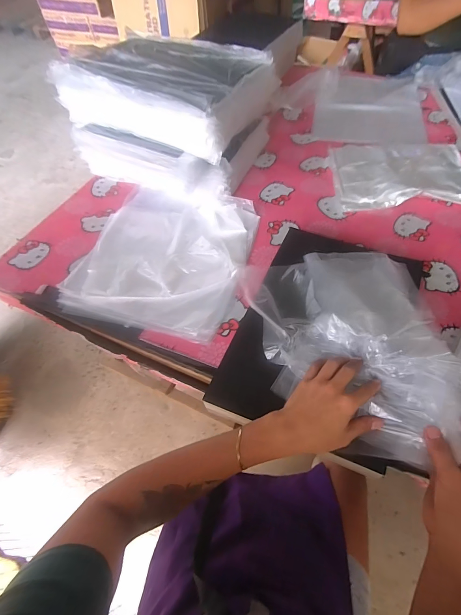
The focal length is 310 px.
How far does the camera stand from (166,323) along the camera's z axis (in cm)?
59.1

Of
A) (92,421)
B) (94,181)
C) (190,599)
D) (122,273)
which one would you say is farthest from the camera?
(92,421)

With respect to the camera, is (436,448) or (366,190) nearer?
(436,448)

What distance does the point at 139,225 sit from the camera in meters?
0.737

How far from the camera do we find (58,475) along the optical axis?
130.0 cm

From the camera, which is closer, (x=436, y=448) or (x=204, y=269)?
(x=436, y=448)

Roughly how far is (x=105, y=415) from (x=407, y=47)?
1886 mm

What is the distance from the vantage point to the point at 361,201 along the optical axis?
28.76 inches

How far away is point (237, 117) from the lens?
69.8 centimetres

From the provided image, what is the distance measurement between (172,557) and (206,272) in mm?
526

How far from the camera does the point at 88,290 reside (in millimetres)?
629

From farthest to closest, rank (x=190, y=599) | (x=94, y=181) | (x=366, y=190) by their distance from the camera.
(x=94, y=181) > (x=366, y=190) > (x=190, y=599)

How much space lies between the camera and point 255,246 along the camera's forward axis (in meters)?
0.682

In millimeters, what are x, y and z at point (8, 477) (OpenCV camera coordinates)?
(-905, 702, 1300)

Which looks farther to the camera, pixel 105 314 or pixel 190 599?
pixel 105 314

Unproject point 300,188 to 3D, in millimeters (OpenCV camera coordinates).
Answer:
(178, -295, 790)

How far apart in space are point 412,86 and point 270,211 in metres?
0.783

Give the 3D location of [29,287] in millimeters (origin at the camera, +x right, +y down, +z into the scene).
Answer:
(-398, -37, 656)

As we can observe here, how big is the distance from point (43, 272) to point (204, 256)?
340 mm

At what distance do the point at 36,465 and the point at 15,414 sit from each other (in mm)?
265

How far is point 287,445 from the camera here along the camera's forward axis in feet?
1.127

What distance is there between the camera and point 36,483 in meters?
1.288

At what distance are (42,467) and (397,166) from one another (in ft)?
5.481
